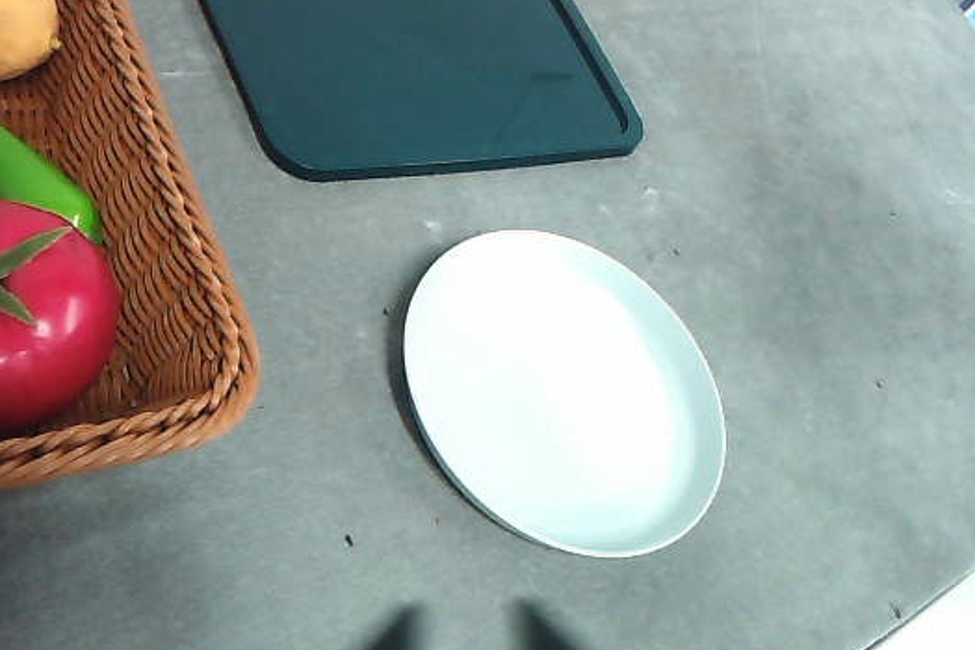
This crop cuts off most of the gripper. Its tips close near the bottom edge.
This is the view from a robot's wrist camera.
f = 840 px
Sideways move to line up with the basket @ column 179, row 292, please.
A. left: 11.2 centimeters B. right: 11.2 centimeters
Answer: A
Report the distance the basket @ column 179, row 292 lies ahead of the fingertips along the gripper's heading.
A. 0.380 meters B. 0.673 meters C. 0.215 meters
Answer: C
